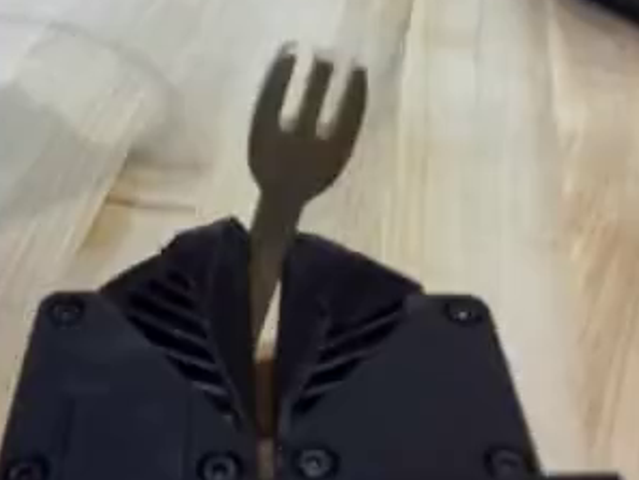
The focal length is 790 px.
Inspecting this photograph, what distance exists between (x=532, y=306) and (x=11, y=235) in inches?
9.59

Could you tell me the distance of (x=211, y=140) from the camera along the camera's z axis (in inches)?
16.80

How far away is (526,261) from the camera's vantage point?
386 millimetres

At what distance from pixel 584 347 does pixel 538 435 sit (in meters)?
0.053

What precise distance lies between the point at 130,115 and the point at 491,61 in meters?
0.233

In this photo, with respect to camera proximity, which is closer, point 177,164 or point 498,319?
point 498,319

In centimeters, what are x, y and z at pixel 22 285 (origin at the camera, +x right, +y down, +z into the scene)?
(-13.3, 2.0, 34.5)

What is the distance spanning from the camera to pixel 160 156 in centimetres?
41.4

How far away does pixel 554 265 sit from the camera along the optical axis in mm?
387

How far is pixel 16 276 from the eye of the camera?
34.7 cm

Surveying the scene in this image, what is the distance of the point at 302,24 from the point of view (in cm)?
51.8

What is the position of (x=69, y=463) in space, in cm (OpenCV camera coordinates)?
(-3.5, 3.1, 10.9)

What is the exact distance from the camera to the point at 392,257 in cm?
38.0

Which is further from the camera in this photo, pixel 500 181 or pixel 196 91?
pixel 196 91

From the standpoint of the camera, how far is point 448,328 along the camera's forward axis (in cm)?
14.2

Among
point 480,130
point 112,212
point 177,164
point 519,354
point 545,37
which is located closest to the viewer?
point 519,354

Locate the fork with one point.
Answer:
[297,158]

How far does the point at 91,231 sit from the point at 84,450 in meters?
0.272
